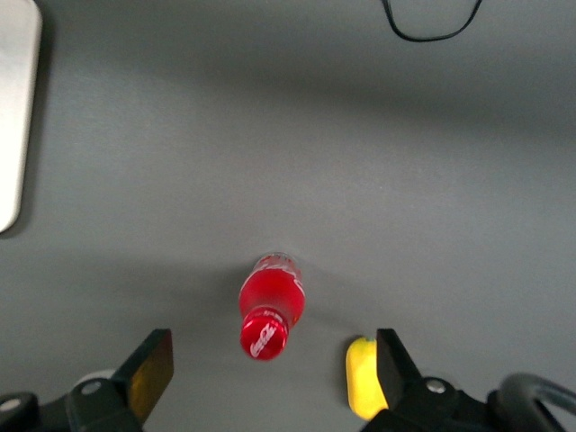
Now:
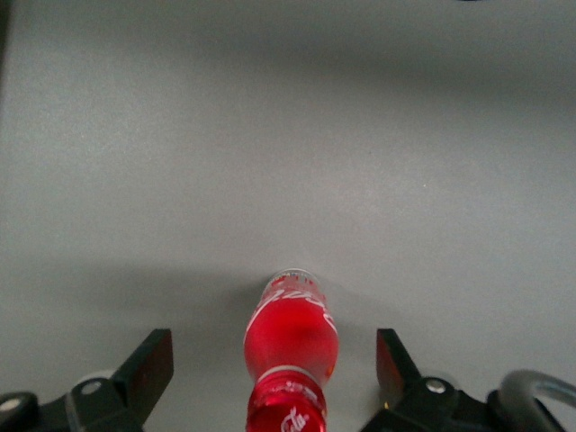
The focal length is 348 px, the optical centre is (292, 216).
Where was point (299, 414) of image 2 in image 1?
[271, 327]
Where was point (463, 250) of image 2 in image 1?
[411, 239]
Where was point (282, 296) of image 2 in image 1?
[266, 267]
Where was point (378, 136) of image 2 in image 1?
[346, 148]
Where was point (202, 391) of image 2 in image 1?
[205, 346]
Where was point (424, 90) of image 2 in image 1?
[383, 112]
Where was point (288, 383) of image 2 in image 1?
[265, 312]
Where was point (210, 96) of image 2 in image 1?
[213, 115]
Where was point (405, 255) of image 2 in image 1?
[365, 242]
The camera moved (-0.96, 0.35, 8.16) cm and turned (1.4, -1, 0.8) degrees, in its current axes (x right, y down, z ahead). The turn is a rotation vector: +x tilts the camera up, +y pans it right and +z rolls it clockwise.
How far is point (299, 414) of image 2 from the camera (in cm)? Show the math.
In image 1: (271, 327)
Lens distortion: small
Corrected for the turn = (271, 327) rotated by (-1.4, 1, -0.8) degrees = (279, 337)
Shift in y = 337 - 414 = -77 px
Pixels from centre = 337 - 216 = 121 px
Depth = (focal length · move down - pixels from centre · move ahead) / shift = (348 · 0.35 - 121 · 8.16) / (-77) = (121.8 - 987.36) / (-77) = -865.56 / (-77) = 11.2 cm
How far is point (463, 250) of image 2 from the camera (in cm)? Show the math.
In image 1: (411, 239)
Lens distortion: small
Corrected for the turn = (411, 239) rotated by (-1.4, 1, -0.8) degrees = (418, 246)
Shift in x = 418 - 463 = -45 px
Pixels from centre = 418 - 292 = 126 px
Depth = (focal length · move right - pixels from centre · move ahead) / shift = (348 · (-0.96) - 126 · 8.16) / (-45) = (-334.08 - 1028.16) / (-45) = -1362.24 / (-45) = 30.3 cm
